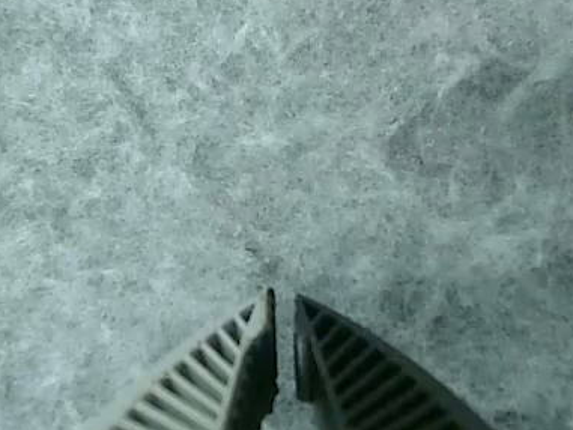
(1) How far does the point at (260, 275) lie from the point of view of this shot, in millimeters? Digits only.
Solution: 167
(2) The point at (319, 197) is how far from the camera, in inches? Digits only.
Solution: 6.7
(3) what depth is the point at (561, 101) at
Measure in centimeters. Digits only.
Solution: 16.6
